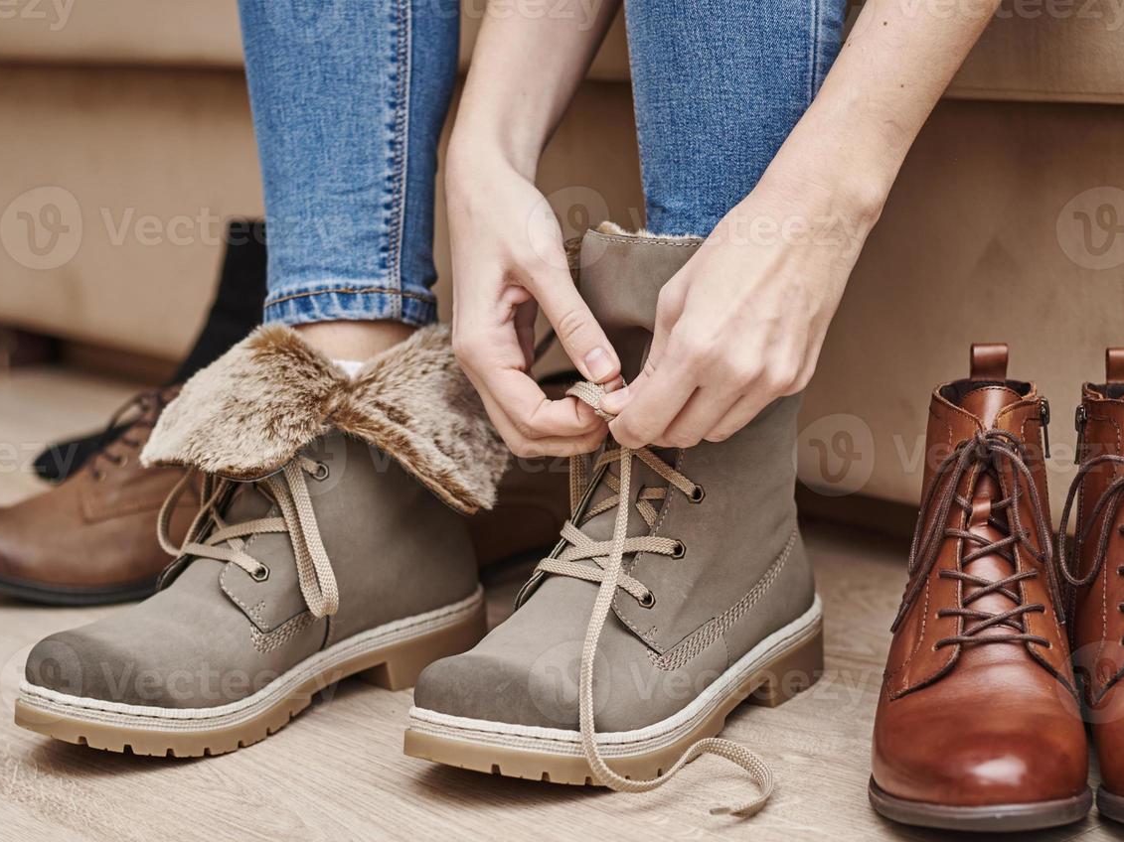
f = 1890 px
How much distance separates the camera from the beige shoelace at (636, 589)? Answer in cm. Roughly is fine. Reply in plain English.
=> Roughly 90 cm from the viewpoint.
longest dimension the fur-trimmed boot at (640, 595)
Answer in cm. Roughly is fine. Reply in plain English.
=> 27 cm, roughly.
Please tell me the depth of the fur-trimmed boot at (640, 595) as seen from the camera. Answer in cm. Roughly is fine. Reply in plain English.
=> I'd say 90 cm.
